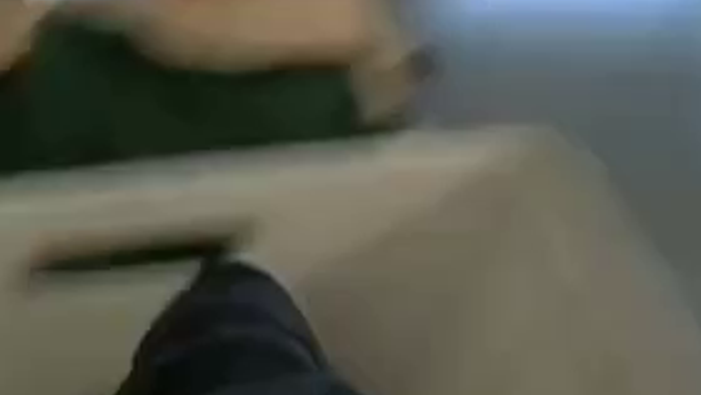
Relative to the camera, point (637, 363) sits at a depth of 11.3 inches.
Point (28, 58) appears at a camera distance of 19.9 inches.
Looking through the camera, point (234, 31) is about 22.5 inches away.
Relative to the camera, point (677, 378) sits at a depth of 10.8 inches.
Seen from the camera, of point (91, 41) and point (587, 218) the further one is point (91, 41).
